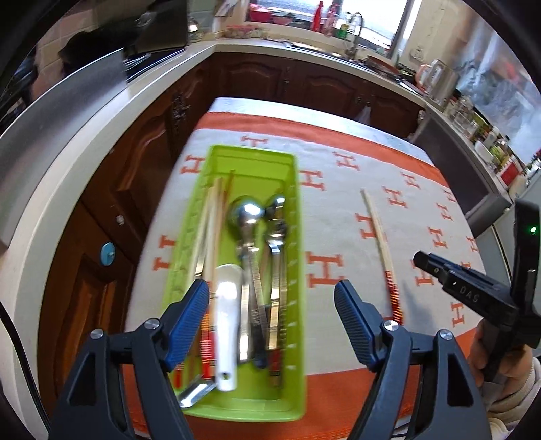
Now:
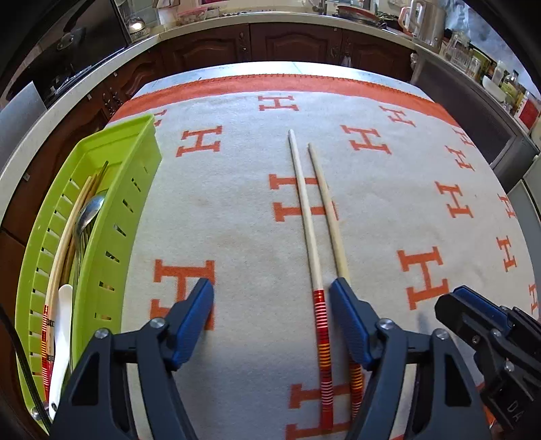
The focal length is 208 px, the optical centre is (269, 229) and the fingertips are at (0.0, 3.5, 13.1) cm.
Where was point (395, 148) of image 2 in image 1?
[409, 204]
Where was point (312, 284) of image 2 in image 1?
[384, 268]
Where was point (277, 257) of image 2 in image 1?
[366, 255]
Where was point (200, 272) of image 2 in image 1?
[334, 260]
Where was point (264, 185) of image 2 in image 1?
[355, 218]
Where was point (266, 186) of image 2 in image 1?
[356, 219]
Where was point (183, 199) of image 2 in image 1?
[313, 217]
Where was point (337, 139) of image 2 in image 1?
[381, 196]
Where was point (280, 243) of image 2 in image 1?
[366, 249]
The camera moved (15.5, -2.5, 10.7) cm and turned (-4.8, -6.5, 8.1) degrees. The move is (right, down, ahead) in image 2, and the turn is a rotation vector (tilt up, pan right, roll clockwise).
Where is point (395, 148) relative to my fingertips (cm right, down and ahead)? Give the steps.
In image 1: (409, 204)
Lens distortion: too large to triangulate
Depth: about 18.7 cm
Right of the camera: about 14.1 cm
Down from the camera: about -9.1 cm
From the fingertips = (right, down, depth) - fingertips = (14.1, -9.1, 18.7) - (0.0, 3.5, 13.1) = (14.1, -12.6, 5.6) cm
Between the fingers? no
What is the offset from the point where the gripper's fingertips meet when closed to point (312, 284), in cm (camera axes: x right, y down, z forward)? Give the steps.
In image 1: (384, 268)
Lens distortion: too large to triangulate
Depth: about 12.3 cm
Right of the camera: about 2.7 cm
Down from the camera: about 3.4 cm
From the fingertips = (right, down, depth) - fingertips = (2.7, 3.4, 12.3) - (0.0, 3.5, 13.1) = (2.7, -0.1, -0.8) cm
Between the fingers? maybe
